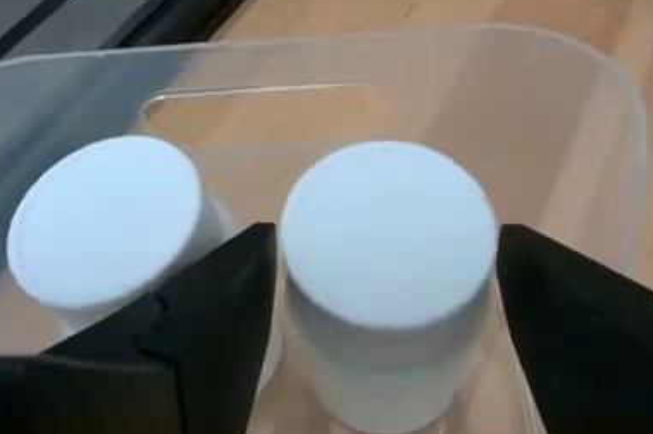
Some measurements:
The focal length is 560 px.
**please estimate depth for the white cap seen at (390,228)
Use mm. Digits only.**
94

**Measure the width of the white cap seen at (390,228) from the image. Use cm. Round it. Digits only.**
4

